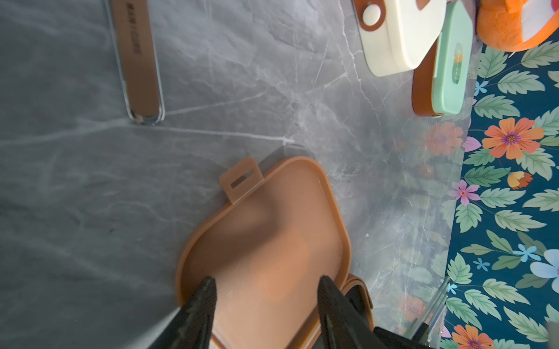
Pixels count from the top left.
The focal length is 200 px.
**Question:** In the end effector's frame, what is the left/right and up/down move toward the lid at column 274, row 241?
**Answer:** About 3 millimeters right and 0 millimeters up.

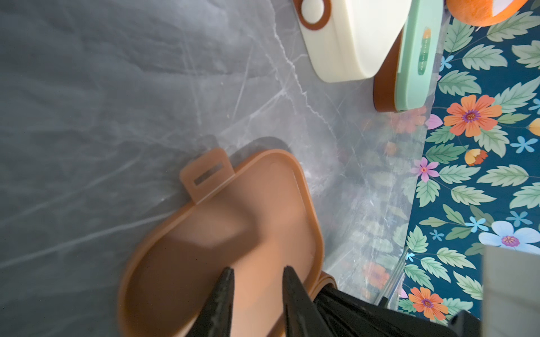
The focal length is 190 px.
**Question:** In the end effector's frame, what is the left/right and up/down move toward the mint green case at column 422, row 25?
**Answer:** About 143 millimeters right and 120 millimeters up.

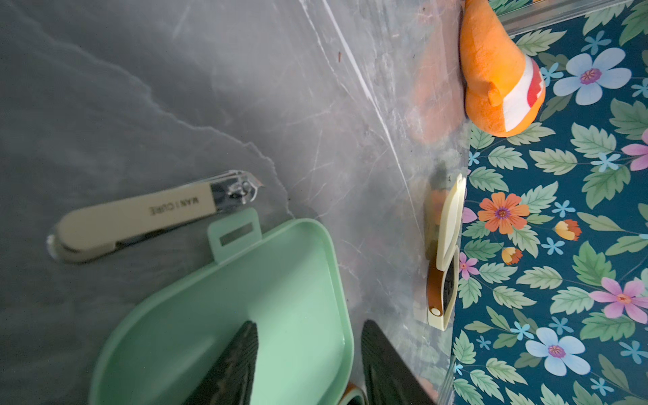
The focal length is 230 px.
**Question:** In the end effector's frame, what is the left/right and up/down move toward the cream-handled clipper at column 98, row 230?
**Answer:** About 60 millimeters left and 54 millimeters up.

